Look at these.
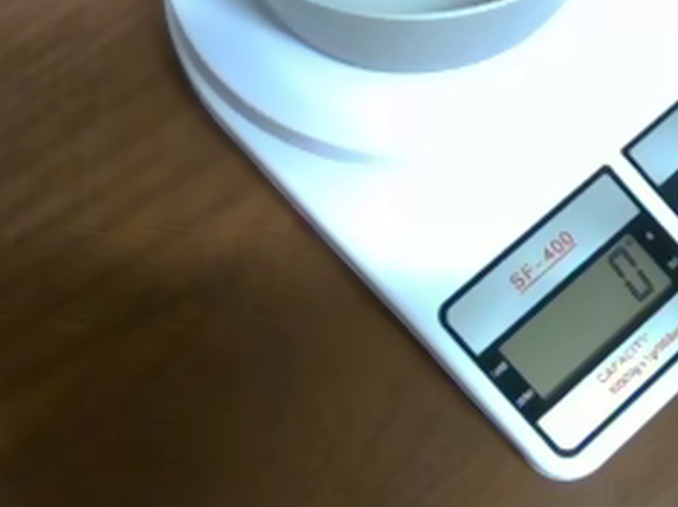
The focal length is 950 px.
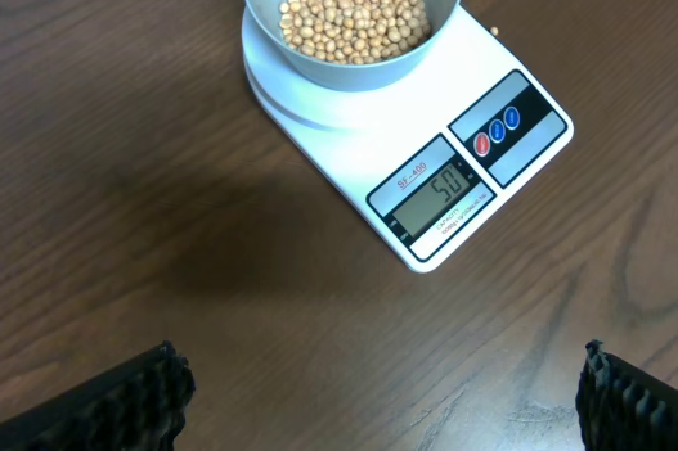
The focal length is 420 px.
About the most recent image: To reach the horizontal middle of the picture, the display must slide left.
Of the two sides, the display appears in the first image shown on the right.
